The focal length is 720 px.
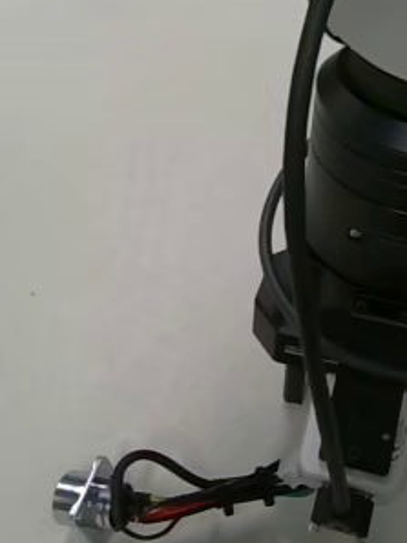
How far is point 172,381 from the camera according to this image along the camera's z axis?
0.417 metres

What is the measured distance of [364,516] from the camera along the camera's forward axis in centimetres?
26.4

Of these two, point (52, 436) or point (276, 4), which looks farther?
point (276, 4)

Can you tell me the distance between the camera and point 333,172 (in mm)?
256

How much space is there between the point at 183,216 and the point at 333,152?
24.1 cm

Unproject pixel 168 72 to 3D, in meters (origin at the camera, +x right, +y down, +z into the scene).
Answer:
(-0.028, -0.163, 0.587)

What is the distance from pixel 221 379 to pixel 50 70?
311 mm

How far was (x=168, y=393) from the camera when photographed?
41.2 cm

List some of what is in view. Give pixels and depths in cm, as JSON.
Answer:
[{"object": "socket", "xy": [83, 496], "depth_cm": 34.4}]

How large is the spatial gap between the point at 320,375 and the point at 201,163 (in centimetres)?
31.3

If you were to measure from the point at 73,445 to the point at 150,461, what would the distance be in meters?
0.042

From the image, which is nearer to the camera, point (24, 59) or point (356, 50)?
point (356, 50)

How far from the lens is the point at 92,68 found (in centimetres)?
58.9

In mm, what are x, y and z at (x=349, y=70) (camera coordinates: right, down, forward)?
(51, -71, 247)

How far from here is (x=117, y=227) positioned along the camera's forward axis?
18.85 inches

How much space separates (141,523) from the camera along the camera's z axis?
0.337m

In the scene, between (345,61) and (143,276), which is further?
(143,276)

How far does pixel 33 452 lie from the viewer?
391 millimetres
